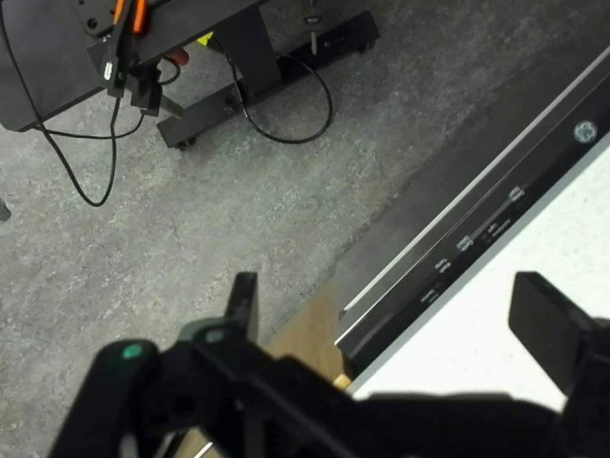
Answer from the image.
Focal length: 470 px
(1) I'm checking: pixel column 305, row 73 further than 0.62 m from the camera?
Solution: yes
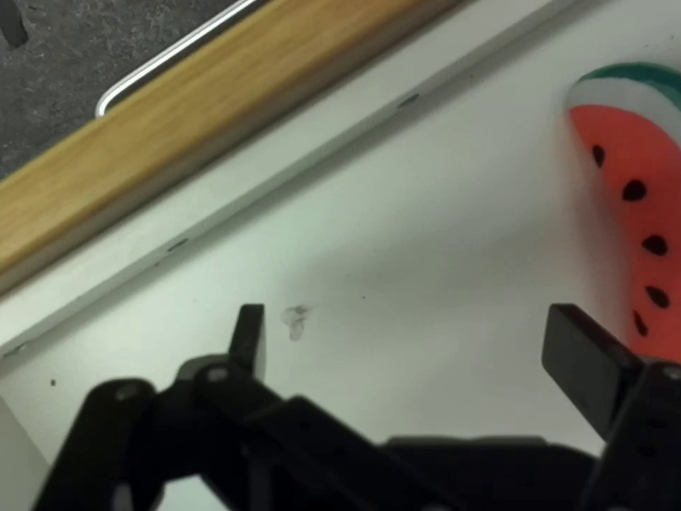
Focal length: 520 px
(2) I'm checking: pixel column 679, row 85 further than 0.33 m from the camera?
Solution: no
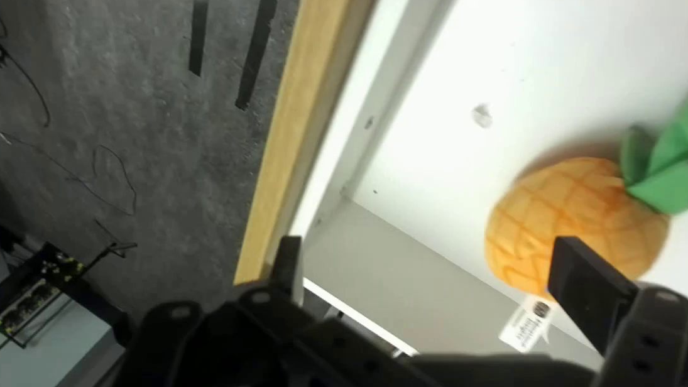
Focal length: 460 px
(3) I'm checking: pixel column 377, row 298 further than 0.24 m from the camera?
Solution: yes
